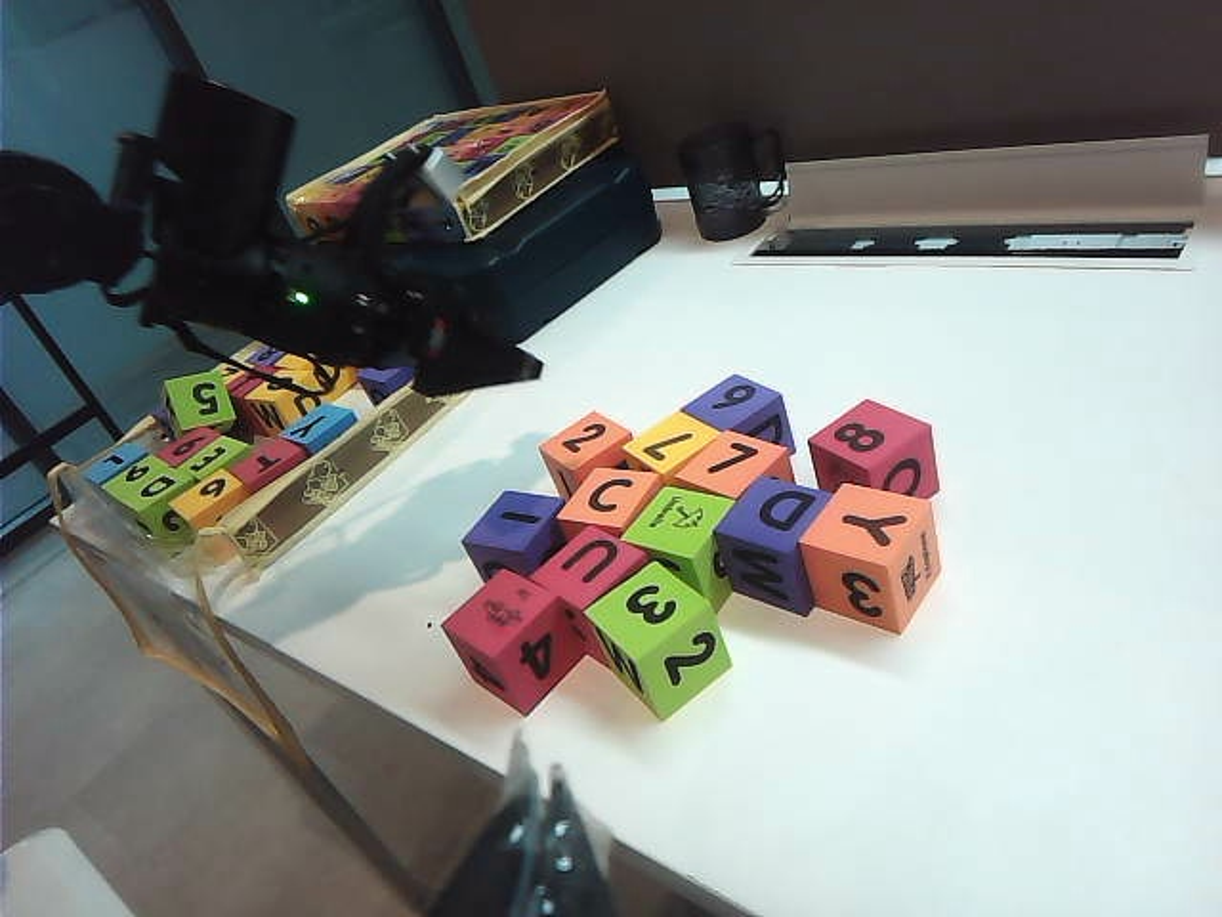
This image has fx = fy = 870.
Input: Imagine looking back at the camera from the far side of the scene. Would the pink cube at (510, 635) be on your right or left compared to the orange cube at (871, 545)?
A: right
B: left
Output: A: right
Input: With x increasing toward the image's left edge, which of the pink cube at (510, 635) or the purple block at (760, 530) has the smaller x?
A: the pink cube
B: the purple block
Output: B: the purple block
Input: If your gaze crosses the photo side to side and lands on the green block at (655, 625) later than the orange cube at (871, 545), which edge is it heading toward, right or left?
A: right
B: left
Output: B: left
